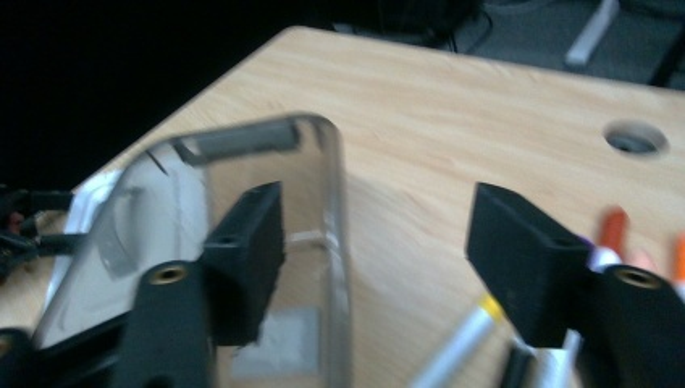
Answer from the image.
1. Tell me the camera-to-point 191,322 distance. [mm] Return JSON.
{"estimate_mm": 56}
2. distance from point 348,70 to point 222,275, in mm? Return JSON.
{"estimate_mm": 493}
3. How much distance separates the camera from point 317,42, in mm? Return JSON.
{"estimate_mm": 594}
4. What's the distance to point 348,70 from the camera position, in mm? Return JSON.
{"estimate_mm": 521}
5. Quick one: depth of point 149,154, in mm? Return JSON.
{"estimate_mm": 263}
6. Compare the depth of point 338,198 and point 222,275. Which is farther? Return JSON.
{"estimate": "point 338,198"}
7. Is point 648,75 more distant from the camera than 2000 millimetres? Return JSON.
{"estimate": false}
